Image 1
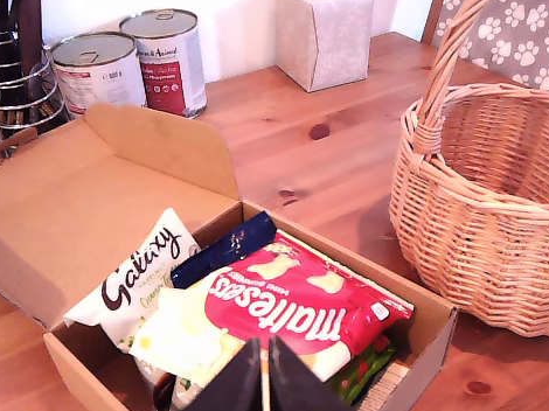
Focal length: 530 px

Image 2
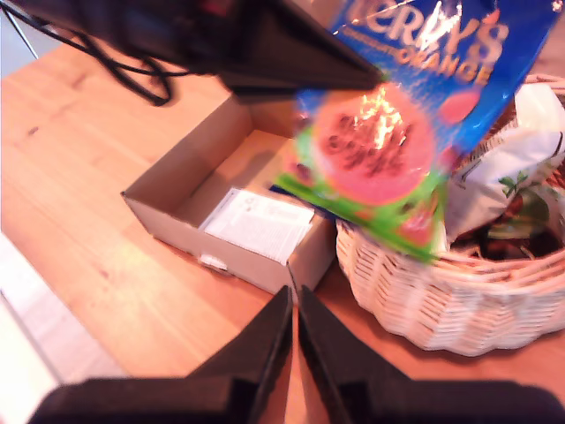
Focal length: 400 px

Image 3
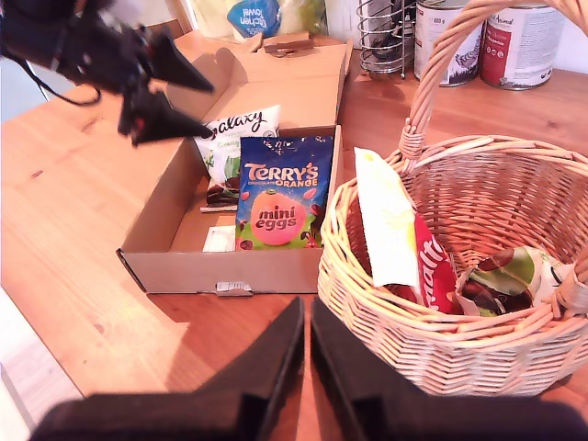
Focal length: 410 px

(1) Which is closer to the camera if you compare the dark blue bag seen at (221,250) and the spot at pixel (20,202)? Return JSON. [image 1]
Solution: {"estimate": "dark blue bag seen at (221,250)"}
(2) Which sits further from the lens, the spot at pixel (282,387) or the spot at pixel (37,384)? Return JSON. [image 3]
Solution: {"estimate": "spot at pixel (37,384)"}
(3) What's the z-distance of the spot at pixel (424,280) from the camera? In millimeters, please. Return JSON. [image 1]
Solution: {"estimate_mm": 432}
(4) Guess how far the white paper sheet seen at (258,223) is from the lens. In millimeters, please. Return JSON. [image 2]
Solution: {"estimate_mm": 420}
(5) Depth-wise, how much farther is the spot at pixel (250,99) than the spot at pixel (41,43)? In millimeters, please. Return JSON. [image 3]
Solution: {"estimate_mm": 279}
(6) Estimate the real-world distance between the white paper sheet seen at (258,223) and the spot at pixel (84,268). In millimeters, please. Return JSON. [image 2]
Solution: {"estimate_mm": 191}
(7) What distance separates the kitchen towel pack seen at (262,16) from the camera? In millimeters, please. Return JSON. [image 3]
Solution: {"estimate_mm": 796}
